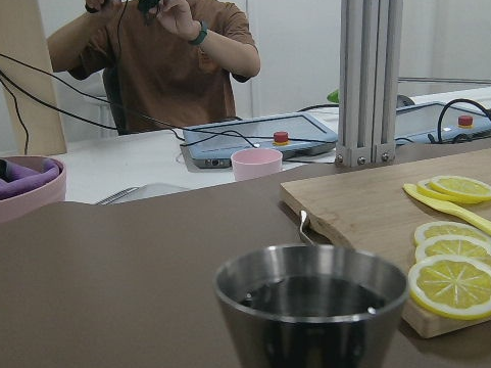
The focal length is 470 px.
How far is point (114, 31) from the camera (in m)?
1.358
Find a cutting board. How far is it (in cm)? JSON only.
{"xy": [361, 210], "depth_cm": 41.9}
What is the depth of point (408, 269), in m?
0.326
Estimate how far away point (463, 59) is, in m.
2.362
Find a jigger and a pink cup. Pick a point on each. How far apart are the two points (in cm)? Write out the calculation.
Jigger: pixel (338, 300), depth: about 17.6 cm
Pink cup: pixel (254, 162), depth: about 72.4 cm
Offset in the image plane: about 10.0 cm
Depth offset = 72.4 - 17.6 = 54.8 cm
Total distance = sqrt(offset in the image plane^2 + depth offset^2) = sqrt(10.0^2 + 54.8^2) = 55.7 cm
